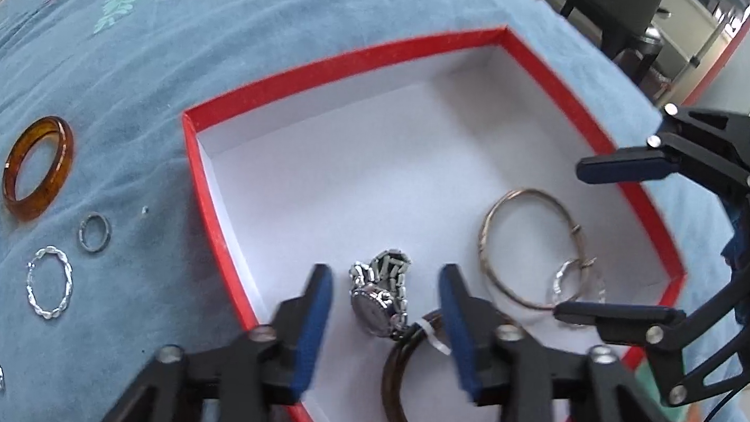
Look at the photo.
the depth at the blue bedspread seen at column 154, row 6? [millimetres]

215 mm

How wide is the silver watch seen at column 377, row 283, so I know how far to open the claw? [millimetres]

23 mm

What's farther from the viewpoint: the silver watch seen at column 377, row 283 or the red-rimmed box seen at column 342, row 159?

the red-rimmed box

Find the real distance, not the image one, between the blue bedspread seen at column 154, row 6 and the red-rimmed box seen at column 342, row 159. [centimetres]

26.1 cm

